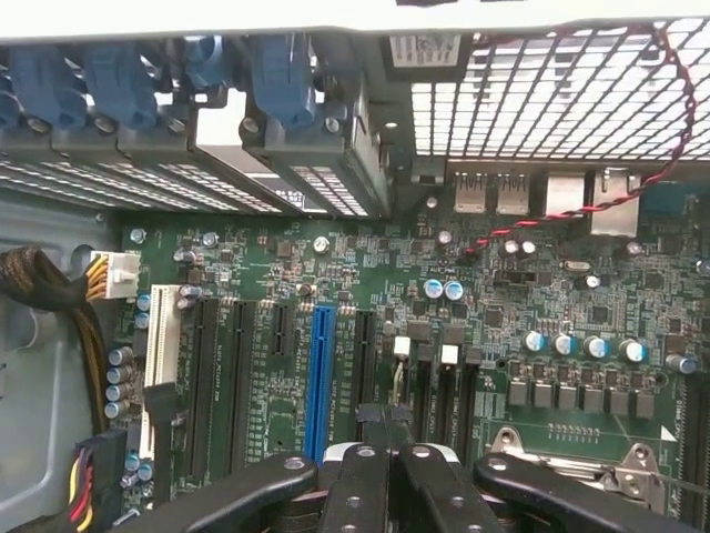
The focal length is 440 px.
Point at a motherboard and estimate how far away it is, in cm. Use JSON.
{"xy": [546, 347], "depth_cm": 19.6}
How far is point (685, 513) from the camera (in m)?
0.18
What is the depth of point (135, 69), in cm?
9.9
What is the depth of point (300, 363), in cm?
21.5
